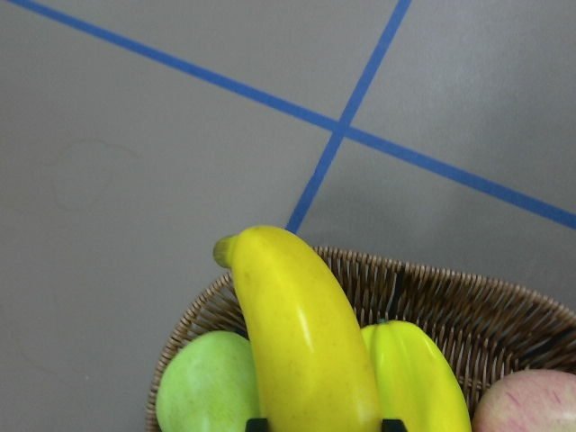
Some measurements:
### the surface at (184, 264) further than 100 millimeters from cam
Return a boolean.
true

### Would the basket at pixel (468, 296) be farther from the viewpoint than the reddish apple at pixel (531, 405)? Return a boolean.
true

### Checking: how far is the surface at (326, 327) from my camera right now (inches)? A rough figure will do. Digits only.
6

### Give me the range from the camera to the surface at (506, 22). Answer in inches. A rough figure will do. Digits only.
13

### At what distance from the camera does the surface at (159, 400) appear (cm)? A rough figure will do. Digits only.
25

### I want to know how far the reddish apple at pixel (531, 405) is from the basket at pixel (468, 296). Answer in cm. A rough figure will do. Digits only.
7

